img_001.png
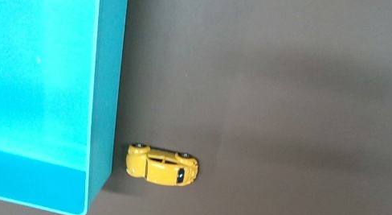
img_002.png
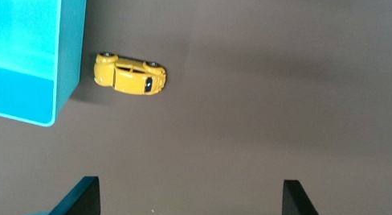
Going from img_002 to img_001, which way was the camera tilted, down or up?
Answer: up
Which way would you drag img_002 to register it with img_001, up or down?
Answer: down
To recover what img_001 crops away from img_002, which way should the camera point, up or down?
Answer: down
